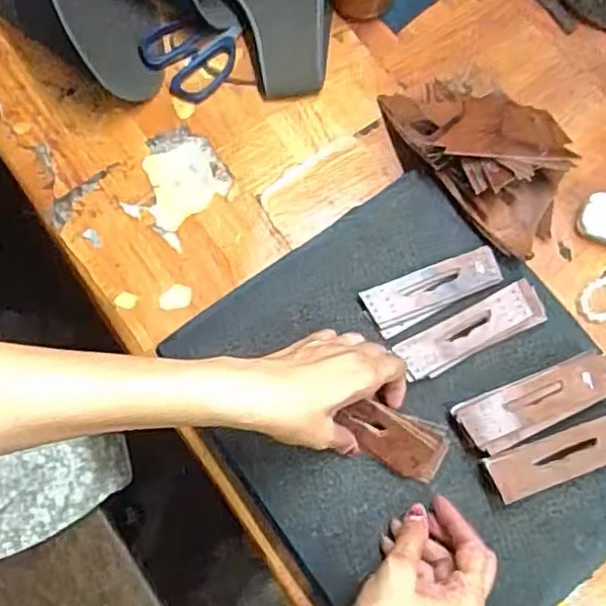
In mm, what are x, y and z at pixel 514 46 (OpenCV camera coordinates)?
(205, -249, 648)

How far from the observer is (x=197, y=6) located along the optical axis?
0.642 m

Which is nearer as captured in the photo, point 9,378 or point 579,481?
point 9,378

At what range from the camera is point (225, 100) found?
630 millimetres

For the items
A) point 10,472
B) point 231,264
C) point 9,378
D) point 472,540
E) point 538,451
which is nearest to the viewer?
point 9,378

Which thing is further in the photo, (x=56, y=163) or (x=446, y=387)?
(x=56, y=163)

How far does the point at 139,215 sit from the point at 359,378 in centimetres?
27.2

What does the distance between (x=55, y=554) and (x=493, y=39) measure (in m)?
0.734

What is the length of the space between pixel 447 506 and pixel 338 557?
8.9 cm

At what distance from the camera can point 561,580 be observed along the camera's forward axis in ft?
1.589

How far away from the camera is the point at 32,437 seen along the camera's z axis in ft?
1.208

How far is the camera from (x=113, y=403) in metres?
0.379

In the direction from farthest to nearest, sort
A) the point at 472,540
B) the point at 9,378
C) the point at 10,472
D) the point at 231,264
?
the point at 10,472
the point at 231,264
the point at 472,540
the point at 9,378

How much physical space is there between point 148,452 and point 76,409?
36.15 inches

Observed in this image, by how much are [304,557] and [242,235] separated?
0.904 feet

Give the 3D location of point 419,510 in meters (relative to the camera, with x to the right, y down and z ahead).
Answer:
(0.085, 0.151, 0.481)

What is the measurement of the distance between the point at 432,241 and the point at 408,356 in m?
0.106

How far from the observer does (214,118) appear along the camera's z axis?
623 millimetres

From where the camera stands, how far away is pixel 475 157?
534 millimetres

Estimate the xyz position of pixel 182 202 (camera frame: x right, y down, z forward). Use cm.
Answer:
(-10.9, -9.0, 59.9)

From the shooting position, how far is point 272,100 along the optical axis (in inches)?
24.70

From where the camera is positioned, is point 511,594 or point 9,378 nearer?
point 9,378

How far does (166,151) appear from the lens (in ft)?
2.019
